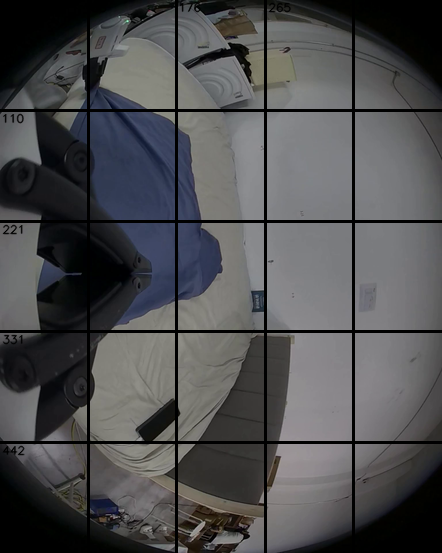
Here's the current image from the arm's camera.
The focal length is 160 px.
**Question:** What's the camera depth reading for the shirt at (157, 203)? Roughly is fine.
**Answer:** 40 centimeters

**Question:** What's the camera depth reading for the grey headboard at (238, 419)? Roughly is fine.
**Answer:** 45 centimeters

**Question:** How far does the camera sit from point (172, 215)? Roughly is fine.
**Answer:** 45 centimeters

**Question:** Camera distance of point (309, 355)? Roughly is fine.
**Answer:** 115 centimeters

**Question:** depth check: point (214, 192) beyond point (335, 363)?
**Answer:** Nope

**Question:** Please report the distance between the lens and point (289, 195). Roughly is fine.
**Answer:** 107 centimeters

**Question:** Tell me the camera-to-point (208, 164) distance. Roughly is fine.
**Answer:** 68 centimeters

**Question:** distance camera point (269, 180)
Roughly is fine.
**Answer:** 111 centimeters

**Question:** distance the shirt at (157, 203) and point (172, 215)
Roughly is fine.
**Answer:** 6 centimeters

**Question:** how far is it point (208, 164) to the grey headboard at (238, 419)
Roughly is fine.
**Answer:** 111 centimeters

